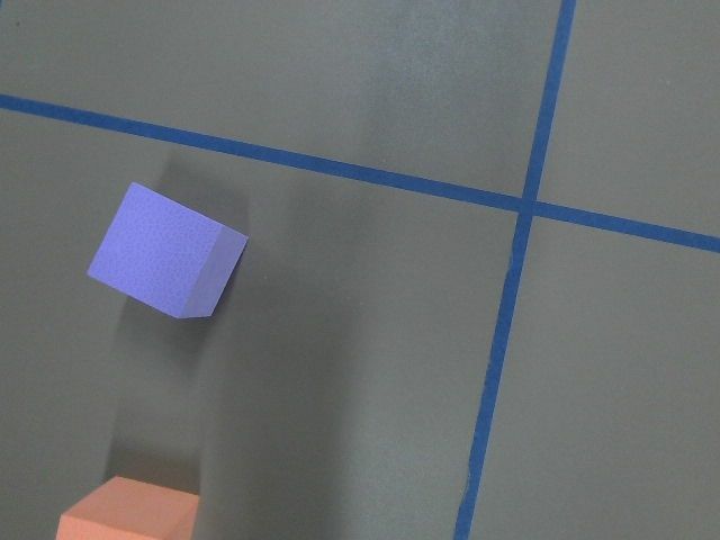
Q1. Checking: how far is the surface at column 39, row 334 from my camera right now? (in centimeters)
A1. Approx. 36.3 centimeters.

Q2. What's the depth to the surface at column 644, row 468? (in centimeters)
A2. Approx. 35.0 centimeters.

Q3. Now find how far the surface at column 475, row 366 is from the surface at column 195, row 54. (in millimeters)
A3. Approx. 296 millimeters.

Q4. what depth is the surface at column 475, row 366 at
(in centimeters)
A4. Approx. 35.6 centimeters.

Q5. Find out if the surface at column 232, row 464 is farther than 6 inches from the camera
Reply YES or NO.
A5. YES.

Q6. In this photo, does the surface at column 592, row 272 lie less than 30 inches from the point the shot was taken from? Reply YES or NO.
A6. YES.

